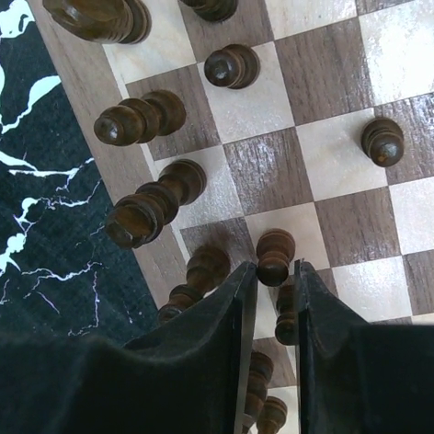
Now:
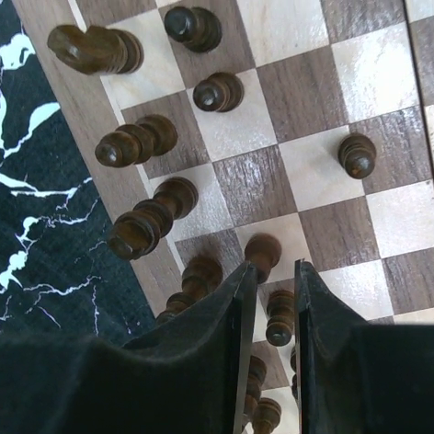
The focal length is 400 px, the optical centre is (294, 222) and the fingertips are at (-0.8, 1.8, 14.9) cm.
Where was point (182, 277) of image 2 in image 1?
[187, 267]
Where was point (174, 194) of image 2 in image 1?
[180, 177]
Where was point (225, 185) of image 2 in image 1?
[236, 169]
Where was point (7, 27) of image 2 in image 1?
out of view
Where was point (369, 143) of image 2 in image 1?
[396, 128]
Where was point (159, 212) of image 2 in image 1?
[163, 197]
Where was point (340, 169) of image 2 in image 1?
[363, 156]
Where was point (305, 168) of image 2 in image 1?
[324, 154]
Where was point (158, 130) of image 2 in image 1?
[165, 106]
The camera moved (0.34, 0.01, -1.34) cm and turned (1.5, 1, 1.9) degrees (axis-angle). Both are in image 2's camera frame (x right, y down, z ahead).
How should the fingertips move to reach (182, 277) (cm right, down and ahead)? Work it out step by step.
Match in image 1: (187, 267)
Lens distortion: small
Without the rotation = (187, 267) rotated by (-1.5, -1, -1.9) degrees = (181, 282)
Disparity in y = 282 − 277 = 5 px, too small to triangulate
Estimated depth ≈ 17.9 cm
Right of the camera = (x − centre x) × depth / focal length = (182 − 294) × 17.9 / 400 = -5.0 cm
Down from the camera = (y − centre y) × depth / focal length = (277 − 222) × 17.9 / 400 = 2.5 cm
Offset = (right, down, depth) − fingertips = (-5.0, 2.5, 17.9) − (-0.8, 1.8, 14.9) = (-4.2, 0.7, 3.0) cm
Between the fingers? no
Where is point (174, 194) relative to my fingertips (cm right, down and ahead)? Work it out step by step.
Match in image 1: (180, 177)
Lens distortion: small
Without the rotation = (180, 177) rotated by (-1.5, -1, -1.9) degrees = (171, 191)
Disparity in x = 171 − 174 = -3 px, too small to triangulate
Estimated depth ≈ 16.0 cm
Right of the camera = (x − centre x) × depth / focal length = (174 − 294) × 16.0 / 400 = -4.8 cm
Down from the camera = (y − centre y) × depth / focal length = (194 − 222) × 16.0 / 400 = -1.1 cm
Offset = (right, down, depth) − fingertips = (-4.8, -1.1, 16.0) − (-0.8, 1.8, 14.9) = (-4.0, -2.9, 1.1) cm
Between the fingers? no
